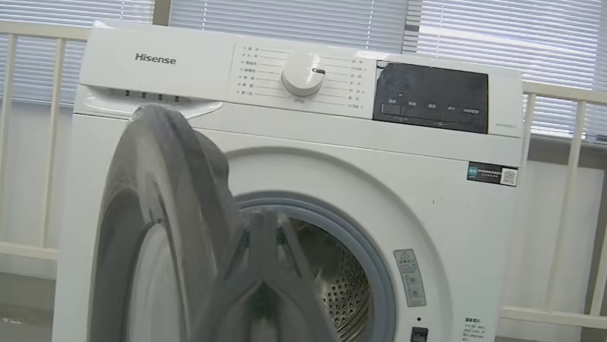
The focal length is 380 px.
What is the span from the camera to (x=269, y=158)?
0.493 m

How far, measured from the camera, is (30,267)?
4.251ft

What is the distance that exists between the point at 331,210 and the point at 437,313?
0.198m

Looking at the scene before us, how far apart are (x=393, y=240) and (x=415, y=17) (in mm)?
1060

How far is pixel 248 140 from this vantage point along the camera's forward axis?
483 millimetres

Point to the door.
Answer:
(152, 256)

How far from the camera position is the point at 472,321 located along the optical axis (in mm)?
511

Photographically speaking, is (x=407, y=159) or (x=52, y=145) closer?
(x=407, y=159)

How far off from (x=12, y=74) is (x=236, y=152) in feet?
3.889

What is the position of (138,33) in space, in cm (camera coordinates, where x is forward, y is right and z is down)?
(48.9, -22.5, -18.8)

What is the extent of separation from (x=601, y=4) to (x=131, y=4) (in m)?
1.656

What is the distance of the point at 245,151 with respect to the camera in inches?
19.08

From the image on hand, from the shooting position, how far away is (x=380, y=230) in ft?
1.678

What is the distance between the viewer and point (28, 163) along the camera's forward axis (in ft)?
4.023

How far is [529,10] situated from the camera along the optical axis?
133.6 cm

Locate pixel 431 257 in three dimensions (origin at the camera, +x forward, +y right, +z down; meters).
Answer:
(0.516, 0.168, 0.114)

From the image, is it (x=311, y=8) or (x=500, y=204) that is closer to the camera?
(x=500, y=204)
